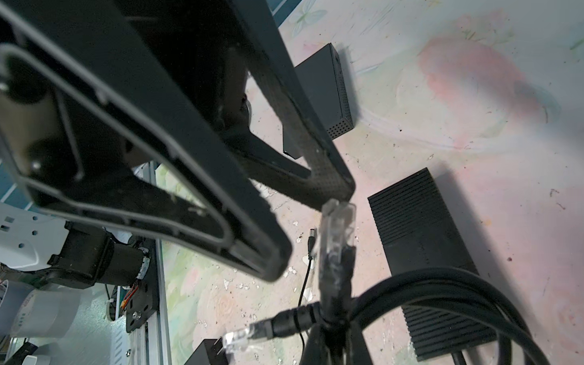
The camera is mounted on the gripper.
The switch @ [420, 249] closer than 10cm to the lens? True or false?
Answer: False
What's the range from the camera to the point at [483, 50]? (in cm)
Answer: 28.4cm or so.
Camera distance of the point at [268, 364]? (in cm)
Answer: Estimated at 30.4cm.
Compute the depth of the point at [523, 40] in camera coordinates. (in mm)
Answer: The camera is 258mm from the point at [523, 40].
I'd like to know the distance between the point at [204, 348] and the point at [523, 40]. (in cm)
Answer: 48.6cm
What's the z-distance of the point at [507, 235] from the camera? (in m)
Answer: It's roughly 0.203m from the lens.
